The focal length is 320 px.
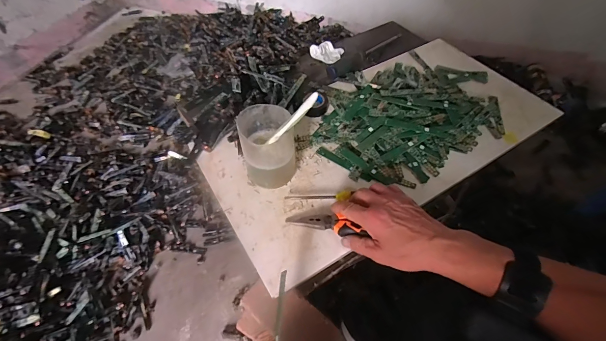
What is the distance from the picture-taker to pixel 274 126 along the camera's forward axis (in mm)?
451

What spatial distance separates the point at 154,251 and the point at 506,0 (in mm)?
1357

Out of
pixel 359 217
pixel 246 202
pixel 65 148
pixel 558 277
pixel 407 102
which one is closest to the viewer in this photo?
pixel 558 277

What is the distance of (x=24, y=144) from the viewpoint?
0.990 meters

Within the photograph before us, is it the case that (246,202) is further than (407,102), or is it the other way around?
(407,102)

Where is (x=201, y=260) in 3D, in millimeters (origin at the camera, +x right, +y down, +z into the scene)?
(-268, 238, 838)

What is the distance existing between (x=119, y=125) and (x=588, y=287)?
122.9 cm

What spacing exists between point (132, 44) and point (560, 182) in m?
1.597

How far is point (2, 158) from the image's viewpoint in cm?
96.8

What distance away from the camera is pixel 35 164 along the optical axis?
97.7 cm

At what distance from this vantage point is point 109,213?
86.9 centimetres

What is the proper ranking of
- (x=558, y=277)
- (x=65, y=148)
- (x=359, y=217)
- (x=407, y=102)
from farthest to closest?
(x=65, y=148) → (x=407, y=102) → (x=359, y=217) → (x=558, y=277)

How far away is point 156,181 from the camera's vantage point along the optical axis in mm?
961

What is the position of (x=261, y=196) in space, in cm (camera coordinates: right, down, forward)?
(-5.9, 3.8, 45.7)

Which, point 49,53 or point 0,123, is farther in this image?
point 49,53

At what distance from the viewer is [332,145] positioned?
20.36 inches

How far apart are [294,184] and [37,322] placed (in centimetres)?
71.1

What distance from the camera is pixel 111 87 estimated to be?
1.206 m

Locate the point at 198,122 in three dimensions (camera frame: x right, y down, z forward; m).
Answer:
(-0.180, -0.083, 0.546)

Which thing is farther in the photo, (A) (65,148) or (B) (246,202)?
(A) (65,148)

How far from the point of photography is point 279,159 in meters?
0.426

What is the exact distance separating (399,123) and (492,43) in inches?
37.00

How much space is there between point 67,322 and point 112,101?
0.752 meters
